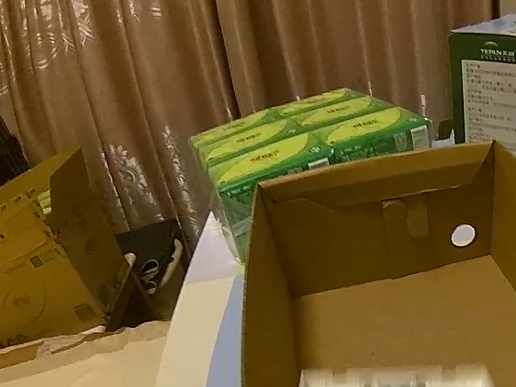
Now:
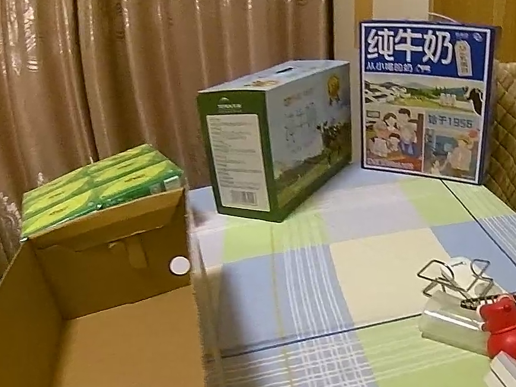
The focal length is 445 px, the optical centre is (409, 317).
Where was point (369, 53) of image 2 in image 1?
out of view
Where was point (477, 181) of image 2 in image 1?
out of view
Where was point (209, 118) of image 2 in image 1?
[466, 64]
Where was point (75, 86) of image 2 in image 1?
[209, 33]
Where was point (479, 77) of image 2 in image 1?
out of view
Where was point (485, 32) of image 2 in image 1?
out of view
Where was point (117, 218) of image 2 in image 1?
[403, 170]
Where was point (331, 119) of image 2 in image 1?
out of view
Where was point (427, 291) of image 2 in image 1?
out of view
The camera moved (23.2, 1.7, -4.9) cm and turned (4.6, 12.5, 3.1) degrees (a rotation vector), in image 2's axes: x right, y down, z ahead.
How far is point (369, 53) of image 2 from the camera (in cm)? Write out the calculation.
Same point in image 1: out of view, so can't triangulate
Depth ≈ 64.2 cm
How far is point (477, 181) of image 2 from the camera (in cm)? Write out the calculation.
Same point in image 1: out of view, so can't triangulate
Depth ≈ 73.4 cm
